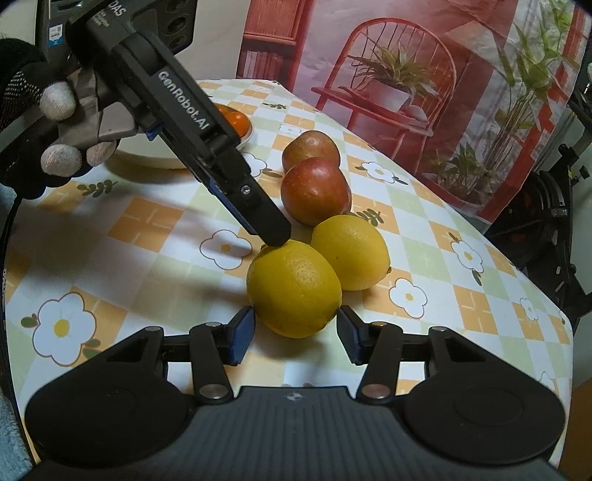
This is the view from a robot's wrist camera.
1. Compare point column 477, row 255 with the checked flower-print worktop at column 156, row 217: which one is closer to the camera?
the checked flower-print worktop at column 156, row 217
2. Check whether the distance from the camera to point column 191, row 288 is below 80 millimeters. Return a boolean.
false
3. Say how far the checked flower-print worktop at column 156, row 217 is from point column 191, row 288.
82 millimeters
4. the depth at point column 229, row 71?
1066 millimeters
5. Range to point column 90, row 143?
127 millimeters
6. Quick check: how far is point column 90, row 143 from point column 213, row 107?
95 millimeters
